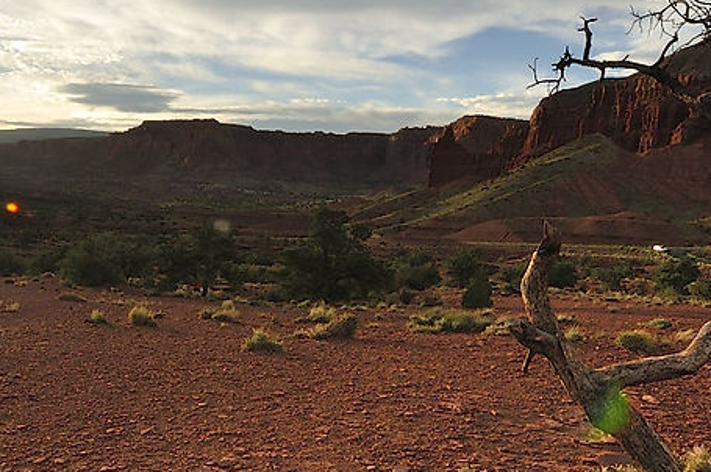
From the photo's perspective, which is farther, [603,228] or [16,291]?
[603,228]

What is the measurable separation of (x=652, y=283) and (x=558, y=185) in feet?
182

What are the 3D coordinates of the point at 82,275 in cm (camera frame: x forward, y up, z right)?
(2237, -146, -979)

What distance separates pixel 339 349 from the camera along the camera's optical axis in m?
12.6

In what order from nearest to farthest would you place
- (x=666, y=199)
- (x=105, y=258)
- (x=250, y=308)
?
(x=250, y=308) < (x=105, y=258) < (x=666, y=199)

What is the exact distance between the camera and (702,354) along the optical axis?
475cm

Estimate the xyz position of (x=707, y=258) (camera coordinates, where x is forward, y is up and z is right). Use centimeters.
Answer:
(4942, -210, 2428)

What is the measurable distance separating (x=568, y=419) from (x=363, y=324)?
317 inches

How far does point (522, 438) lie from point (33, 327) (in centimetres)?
1102

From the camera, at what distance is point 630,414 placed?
4474 mm

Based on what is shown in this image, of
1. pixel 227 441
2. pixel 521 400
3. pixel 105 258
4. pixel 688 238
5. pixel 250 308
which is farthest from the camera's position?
pixel 688 238

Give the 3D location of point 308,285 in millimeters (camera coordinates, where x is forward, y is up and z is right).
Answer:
(20987, -1686, -1590)

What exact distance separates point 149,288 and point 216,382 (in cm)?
1377

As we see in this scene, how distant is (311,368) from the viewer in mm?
10926

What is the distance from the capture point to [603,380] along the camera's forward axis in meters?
4.60

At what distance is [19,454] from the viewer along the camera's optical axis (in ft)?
21.8

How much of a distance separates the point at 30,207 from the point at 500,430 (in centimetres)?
7526

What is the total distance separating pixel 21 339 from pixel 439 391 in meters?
8.52

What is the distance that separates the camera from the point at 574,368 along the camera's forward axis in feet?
15.5

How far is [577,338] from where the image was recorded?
13.7 meters

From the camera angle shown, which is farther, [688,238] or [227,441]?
[688,238]

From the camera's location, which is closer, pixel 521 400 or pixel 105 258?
pixel 521 400

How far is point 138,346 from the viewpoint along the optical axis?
1233 cm
